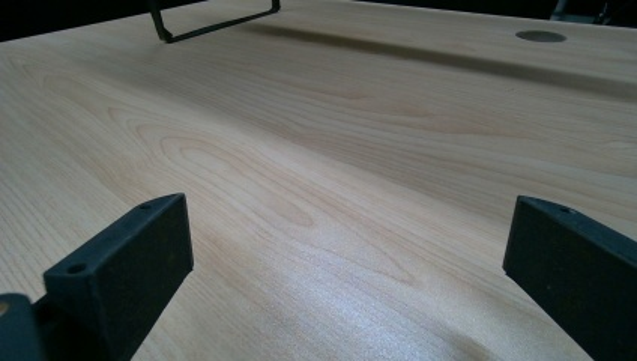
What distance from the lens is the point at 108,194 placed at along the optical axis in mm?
224

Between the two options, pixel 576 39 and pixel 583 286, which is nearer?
pixel 583 286

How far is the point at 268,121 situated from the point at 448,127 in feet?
0.53

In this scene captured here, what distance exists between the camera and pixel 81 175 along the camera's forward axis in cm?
24.4

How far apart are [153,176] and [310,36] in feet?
1.28

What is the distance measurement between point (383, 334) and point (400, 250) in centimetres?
4.9

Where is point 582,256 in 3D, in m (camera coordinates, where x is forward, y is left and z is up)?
(0.075, -0.061, -0.018)

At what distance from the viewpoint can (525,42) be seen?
47.0 cm

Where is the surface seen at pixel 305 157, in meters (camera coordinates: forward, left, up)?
(0.253, 0.009, 0.018)

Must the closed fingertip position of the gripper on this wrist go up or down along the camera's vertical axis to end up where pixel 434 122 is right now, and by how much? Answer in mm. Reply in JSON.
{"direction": "up", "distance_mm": 58}

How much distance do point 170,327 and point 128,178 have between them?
13.6cm

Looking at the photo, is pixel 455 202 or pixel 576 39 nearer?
pixel 455 202

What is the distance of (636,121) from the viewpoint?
284mm

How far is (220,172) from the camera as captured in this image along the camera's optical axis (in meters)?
0.24

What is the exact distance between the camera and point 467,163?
24.1 cm

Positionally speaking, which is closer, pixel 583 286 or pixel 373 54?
pixel 583 286

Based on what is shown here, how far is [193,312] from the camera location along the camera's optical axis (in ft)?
0.50

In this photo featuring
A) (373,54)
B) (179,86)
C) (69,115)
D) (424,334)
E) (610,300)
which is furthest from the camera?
(373,54)

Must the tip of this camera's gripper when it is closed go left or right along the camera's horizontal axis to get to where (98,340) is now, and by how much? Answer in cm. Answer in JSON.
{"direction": "left", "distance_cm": 4.8}

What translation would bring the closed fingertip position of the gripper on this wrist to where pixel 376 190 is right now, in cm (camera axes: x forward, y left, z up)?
(10.7, -3.0, 0.0)

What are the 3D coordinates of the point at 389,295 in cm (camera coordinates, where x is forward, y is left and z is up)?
(15.5, -3.4, -5.5)

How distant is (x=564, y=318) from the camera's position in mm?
81

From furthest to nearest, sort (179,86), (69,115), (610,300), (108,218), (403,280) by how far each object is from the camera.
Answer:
(179,86) > (69,115) > (108,218) > (403,280) > (610,300)

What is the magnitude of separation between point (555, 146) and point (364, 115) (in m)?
0.16

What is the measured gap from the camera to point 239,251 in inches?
7.08

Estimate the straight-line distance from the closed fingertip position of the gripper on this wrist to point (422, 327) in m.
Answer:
0.07

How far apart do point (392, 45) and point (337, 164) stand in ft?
1.03
